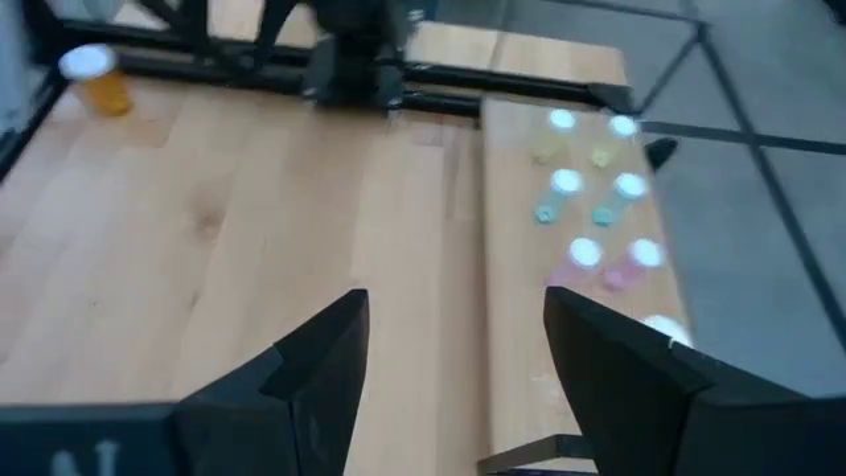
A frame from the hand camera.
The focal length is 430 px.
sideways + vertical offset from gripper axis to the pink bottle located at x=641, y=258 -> right: 17.7 cm, down: 9.2 cm
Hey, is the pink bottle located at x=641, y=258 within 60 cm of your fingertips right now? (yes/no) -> yes
